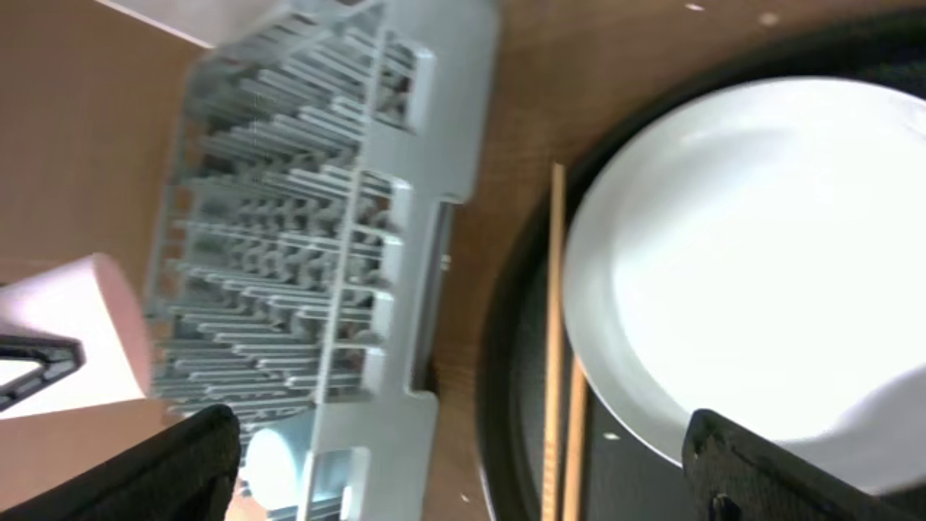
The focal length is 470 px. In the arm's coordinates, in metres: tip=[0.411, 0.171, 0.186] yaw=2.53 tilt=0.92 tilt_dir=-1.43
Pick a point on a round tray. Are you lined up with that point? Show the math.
Round tray: pixel (870, 49)
Spot straight below the gripper: (716, 385)
Gap right in the picture ≈ 0.077 m
Gap up in the picture ≈ 0.147 m
Picture right, in the arm's axes = (cos(yaw), sin(yaw)) = (cos(2.53), sin(2.53)) = (-0.819, 0.574)
Picture up, in the arm's axes = (-sin(yaw), cos(yaw)) = (-0.574, -0.819)
Move = gap right × picture right + gap up × picture up = 0.077 × (-0.819, 0.574) + 0.147 × (-0.574, -0.819) = (-0.147, -0.076) m
Target = tip + move = (0.411, 0.171) + (-0.147, -0.076) = (0.264, 0.095) m
Length of the move = √((-0.147)² + (-0.076)²) = 0.165 m
Lined up (within 0.02 m)? 0.165 ≥ 0.02, so no
